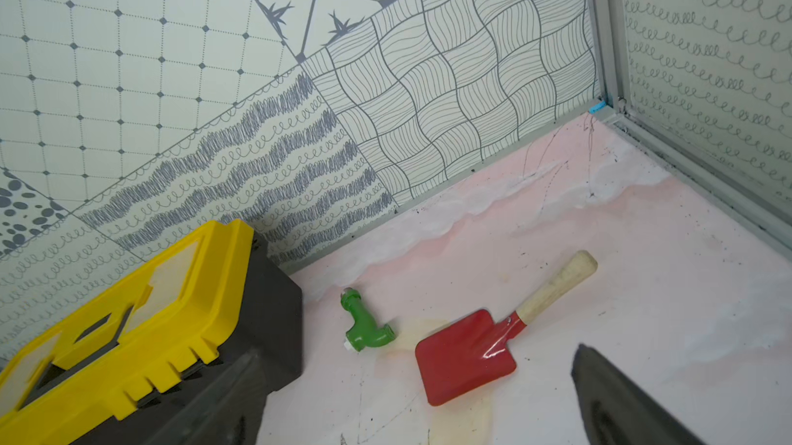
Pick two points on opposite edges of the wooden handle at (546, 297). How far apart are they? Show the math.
Actual size ~ 9.0 cm
Endpoints: (522, 320), (592, 256)
Size in the image = sqrt((592 - 522)**2 + (320 - 256)**2) = 95 px
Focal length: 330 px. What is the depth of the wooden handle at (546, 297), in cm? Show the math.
Distance = focal length * actual size / size in the image = 330 * 9.0 / 95 = 31.3 cm
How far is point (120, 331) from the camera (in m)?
0.355
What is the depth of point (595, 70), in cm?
52.0
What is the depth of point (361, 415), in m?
0.358
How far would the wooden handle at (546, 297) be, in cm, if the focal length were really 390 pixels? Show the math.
Distance = focal length * actual size / size in the image = 390 * 9.0 / 95 = 36.9 cm
